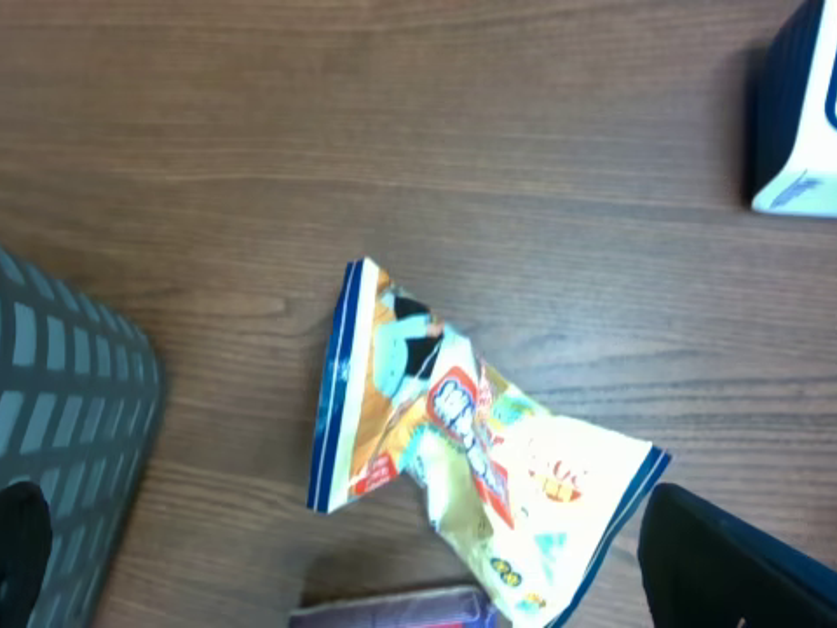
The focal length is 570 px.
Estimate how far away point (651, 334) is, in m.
0.36
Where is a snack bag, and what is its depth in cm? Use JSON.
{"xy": [536, 480], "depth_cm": 31.9}
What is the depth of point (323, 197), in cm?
40.7
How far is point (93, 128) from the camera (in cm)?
44.7
